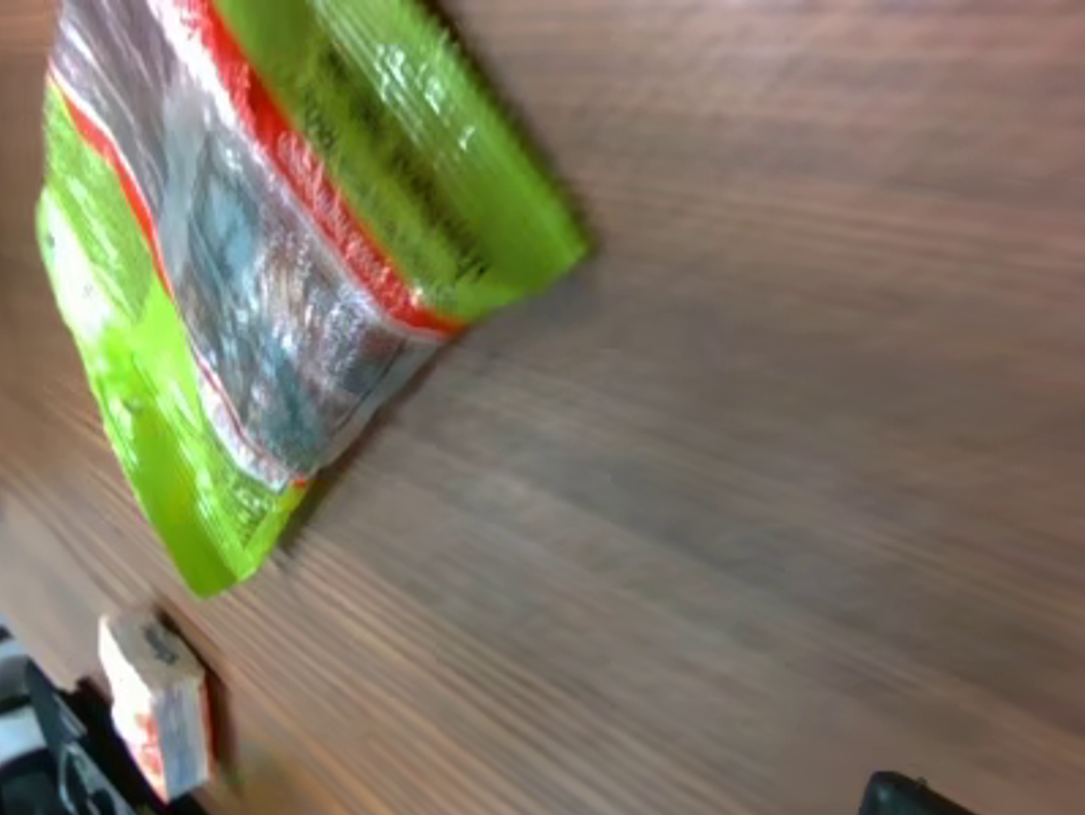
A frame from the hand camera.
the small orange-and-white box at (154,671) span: 84 millimetres.
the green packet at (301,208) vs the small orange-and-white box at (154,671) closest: The green packet.
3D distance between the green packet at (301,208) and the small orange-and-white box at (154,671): 250 millimetres.
